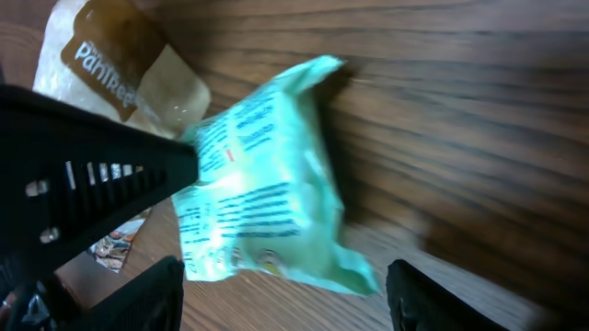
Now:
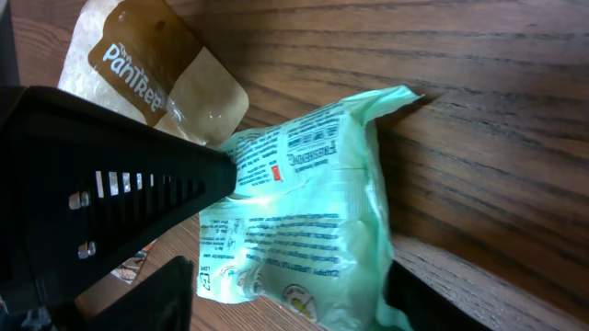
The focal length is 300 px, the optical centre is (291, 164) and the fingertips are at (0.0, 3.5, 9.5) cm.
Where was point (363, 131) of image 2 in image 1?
[296, 104]
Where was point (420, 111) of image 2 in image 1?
[347, 84]
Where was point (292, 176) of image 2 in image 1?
[243, 155]
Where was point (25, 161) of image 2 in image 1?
out of view
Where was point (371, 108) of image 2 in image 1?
[301, 82]
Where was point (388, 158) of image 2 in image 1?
[332, 133]
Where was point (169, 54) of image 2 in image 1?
[135, 51]
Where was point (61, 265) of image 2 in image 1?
[23, 249]
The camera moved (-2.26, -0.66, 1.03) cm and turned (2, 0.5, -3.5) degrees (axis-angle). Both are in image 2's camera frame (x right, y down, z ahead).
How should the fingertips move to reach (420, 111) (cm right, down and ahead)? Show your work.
Same point in image 1: (347, 84)
Lens distortion: small
Without the rotation = (347, 84) rotated by (-2, -0.5, 3.5) degrees = (348, 99)
Shift in x = 348 - 420 = -72 px
Pixels from centre = 348 - 291 = 57 px
Depth = (focal length × move right - pixels from centre × move ahead) / shift = (300 × (-2.26) - 57 × 1.03) / (-72) = (-678 - 58.71) / (-72) = -736.71 / (-72) = 10.2 cm
Right of the camera = (x - centre x) × depth / focal length = (420 - 291) × 10.2 / 300 = 4.4 cm
Down from the camera = (y - centre y) × depth / focal length = (111 - 164) × 10.2 / 300 = -1.8 cm
Offset = (right, down, depth) - fingertips = (4.4, -1.8, 10.2) - (0.0, 3.5, 9.5) = (4.4, -5.3, 0.7) cm
Between the fingers? no
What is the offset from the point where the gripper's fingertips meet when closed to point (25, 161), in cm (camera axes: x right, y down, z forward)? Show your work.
Same point in image 1: out of view, so can't triangulate
Depth by eye ≈ 8.0 cm
Right of the camera = (x - centre x) × depth / focal length = (25 - 291) × 8.0 / 300 = -7.1 cm
Down from the camera = (y - centre y) × depth / focal length = (161 - 164) × 8.0 / 300 = -0.1 cm
Offset = (right, down, depth) - fingertips = (-7.1, -0.1, 8.0) - (0.0, 3.5, 9.5) = (-7.1, -3.6, -1.5) cm
Between the fingers? no
